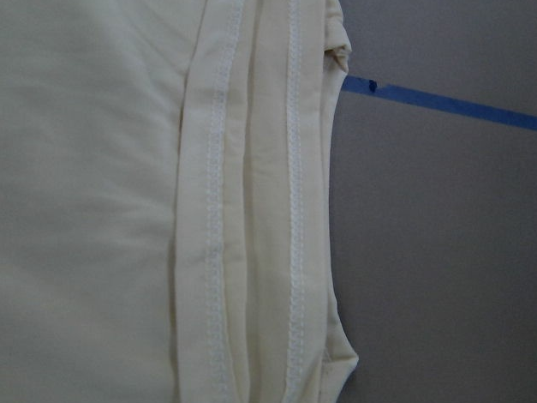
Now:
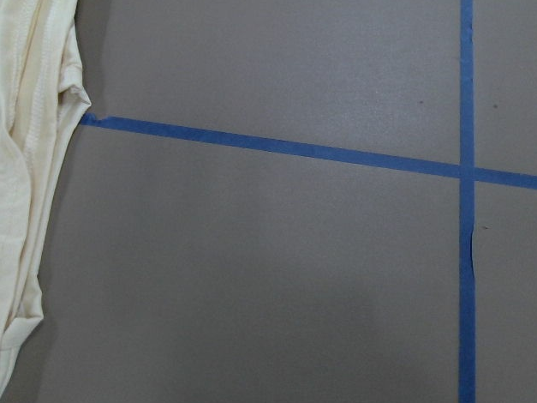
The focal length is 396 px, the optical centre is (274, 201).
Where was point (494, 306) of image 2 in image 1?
out of view
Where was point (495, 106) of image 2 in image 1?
out of view
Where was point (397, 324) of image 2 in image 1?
out of view
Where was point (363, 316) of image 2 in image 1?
out of view
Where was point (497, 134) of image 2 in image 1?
out of view
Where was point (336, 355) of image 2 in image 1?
out of view
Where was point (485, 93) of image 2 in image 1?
out of view
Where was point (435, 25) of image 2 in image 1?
out of view
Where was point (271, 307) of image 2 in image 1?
out of view
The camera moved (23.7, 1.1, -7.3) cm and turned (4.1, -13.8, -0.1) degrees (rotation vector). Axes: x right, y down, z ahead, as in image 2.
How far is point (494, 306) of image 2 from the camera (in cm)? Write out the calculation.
Same point in image 1: out of view, so can't triangulate
Depth ~ 24.6 cm
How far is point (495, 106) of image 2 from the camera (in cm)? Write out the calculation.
Same point in image 1: out of view, so can't triangulate
Depth ~ 29.2 cm
